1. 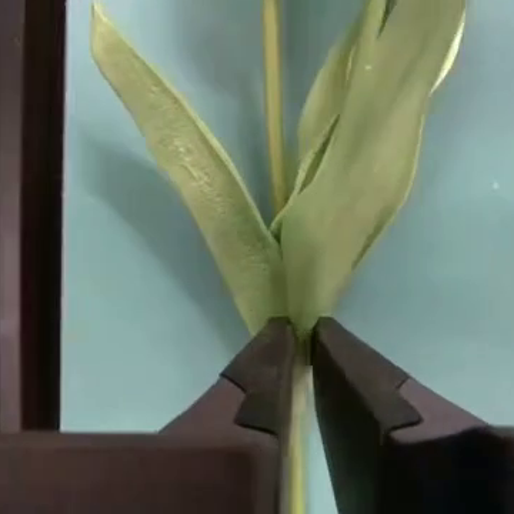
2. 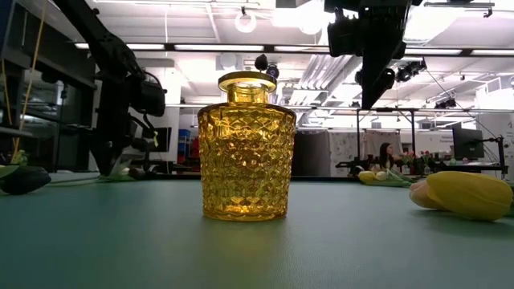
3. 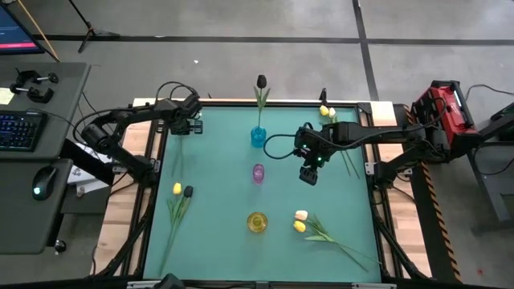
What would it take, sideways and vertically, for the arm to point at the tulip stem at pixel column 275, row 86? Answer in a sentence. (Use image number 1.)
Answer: The move is 0.7 cm to the left and 5.7 cm up.
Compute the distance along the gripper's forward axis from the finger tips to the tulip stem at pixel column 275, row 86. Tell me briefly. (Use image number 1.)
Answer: About 1.9 cm along the axis.
